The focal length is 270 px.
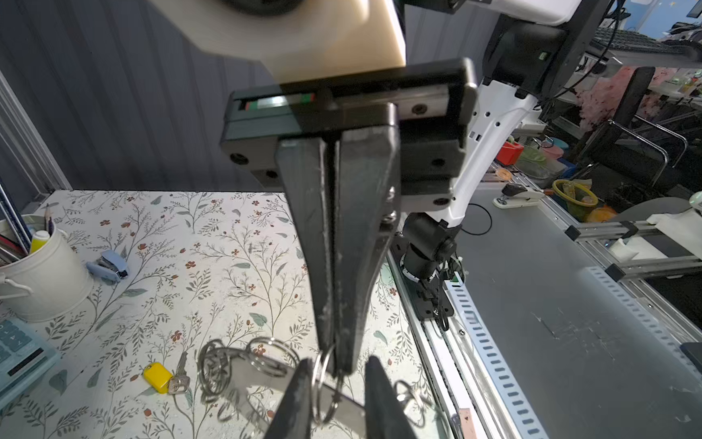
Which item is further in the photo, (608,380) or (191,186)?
(191,186)

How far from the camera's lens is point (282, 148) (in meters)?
0.101

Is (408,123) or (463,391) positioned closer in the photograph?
(408,123)

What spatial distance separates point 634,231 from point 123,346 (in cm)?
115.8

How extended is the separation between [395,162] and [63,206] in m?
0.749

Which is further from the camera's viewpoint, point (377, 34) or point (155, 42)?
point (155, 42)

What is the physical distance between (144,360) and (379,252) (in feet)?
1.384

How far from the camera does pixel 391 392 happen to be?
77 millimetres

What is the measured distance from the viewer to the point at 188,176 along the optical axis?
2.150 feet

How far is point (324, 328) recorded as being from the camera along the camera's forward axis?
9.4 centimetres

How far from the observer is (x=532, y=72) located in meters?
0.334

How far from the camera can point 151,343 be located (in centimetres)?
38.2

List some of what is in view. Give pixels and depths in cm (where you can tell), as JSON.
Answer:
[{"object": "keyring", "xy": [250, 379]}, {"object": "blue stapler", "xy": [110, 264], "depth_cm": 43.6}, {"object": "yellow-tag key", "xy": [164, 379], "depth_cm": 35.2}]

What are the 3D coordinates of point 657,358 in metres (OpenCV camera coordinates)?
(0.544, 0.231, 0.511)

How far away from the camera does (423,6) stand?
17.2cm

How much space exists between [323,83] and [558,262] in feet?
2.442

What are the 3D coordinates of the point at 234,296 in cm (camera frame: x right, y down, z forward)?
(-20.2, 12.4, 45.7)

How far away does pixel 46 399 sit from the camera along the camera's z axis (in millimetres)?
317
